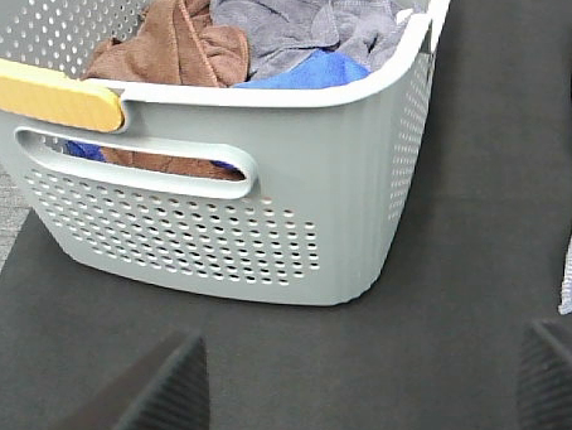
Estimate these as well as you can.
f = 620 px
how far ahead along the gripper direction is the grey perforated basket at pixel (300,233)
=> 0.203 m
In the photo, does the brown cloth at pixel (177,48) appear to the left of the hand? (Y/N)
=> Y
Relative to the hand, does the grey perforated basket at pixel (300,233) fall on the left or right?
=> Left
